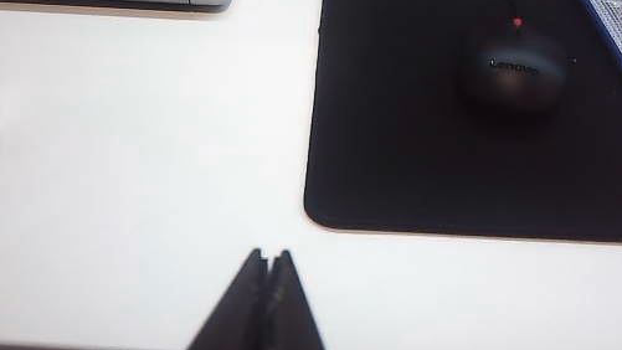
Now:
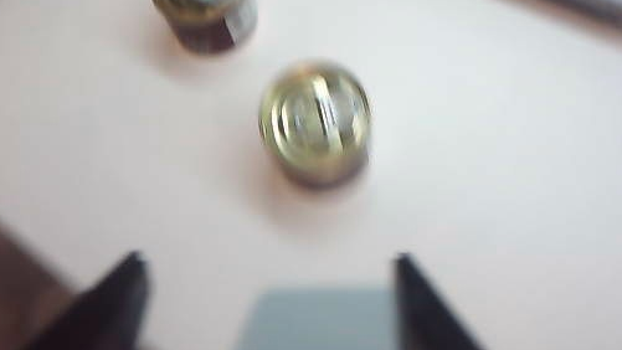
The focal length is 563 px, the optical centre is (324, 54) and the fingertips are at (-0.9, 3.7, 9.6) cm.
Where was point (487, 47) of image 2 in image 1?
[101, 40]
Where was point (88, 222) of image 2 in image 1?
out of view
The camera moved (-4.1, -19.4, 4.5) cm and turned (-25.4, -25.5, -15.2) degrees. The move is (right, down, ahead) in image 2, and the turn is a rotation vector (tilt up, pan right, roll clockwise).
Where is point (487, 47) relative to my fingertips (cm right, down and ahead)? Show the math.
Same point in image 1: (101, 40)
Lens distortion: small
Corrected for the turn = (101, 40) rotated by (25.4, 25.5, 15.2) degrees = (400, -251)
Parallax in y = -251 − 47 = -298 px
Pixels from centre = -251 − 54 = -305 px
Depth = (focal length × move down − pixels from centre × move ahead) ÷ parallax = (563 × (-19.4) − (-305) × 4.5) ÷ (-298) = (-10922.2 − (-1372.5)) ÷ (-298) = -9549.7 ÷ (-298) = 32.0 cm
Right of the camera = (x − centre x) × depth ÷ focal length = (487 − 324) × 32.0 ÷ 563 = 9.3 cm
Down from the camera = (y − centre y) × depth ÷ focal length = (47 − 54) × 32.0 ÷ 563 = -0.4 cm
Offset = (right, down, depth) − fingertips = (9.3, -0.4, 32.0) − (-0.9, 3.7, 9.6) = (10.2, -4.1, 22.4) cm
Is that point where the fingertips would close? no
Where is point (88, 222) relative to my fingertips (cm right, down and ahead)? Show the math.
Same point in image 1: out of view, so can't triangulate
Depth by eye ≈ 29.0 cm
Right of the camera = (x − centre x) × depth ÷ focal length = (88 − 324) × 29.0 ÷ 563 = -12.2 cm
Down from the camera = (y − centre y) × depth ÷ focal length = (222 − 54) × 29.0 ÷ 563 = 8.7 cm
Offset = (right, down, depth) − fingertips = (-12.2, 8.7, 29.0) − (-0.9, 3.7, 9.6) = (-11.3, 5.0, 19.4) cm
Is that point where the fingertips would close? no
